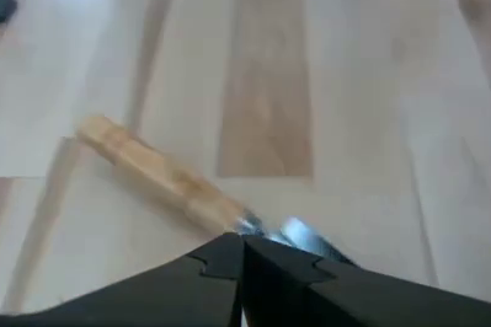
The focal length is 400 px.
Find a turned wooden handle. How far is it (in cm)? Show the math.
Pixel: (185, 191)
Edge pixels: (151, 188), (171, 160)
Apparent size = sqrt((171 - 151)**2 + (188 - 160)**2) = 34 px
Actual size ~ 1.5 cm
Depth = focal length * actual size / apparent size = 400 * 1.5 / 34 = 17.6 cm
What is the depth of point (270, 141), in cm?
19.7
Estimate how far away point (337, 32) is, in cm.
23.3
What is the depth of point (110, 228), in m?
0.185
